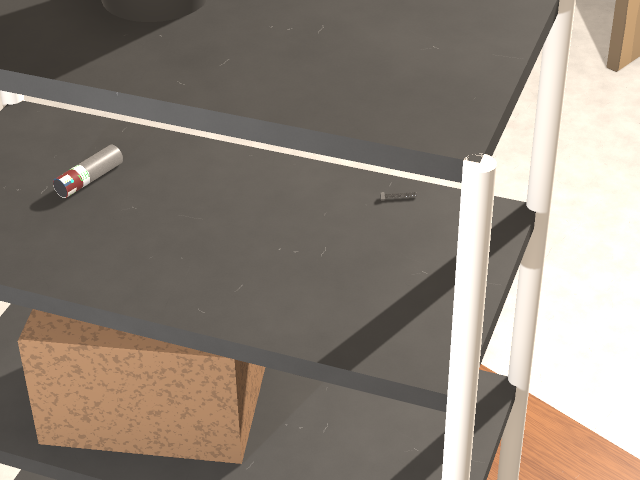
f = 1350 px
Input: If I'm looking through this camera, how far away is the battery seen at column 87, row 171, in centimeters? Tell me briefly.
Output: The depth is 87.7 cm.
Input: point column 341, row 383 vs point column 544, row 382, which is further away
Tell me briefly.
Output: I think point column 544, row 382.
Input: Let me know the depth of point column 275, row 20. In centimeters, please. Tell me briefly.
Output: About 73.9 cm.
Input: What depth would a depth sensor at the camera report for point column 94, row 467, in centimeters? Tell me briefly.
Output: Approximately 89.9 cm.
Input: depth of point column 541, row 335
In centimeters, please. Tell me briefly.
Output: Maybe 279.7 cm.
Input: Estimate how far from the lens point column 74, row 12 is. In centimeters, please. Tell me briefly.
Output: It's about 74.9 cm away.
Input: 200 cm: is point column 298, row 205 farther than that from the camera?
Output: no
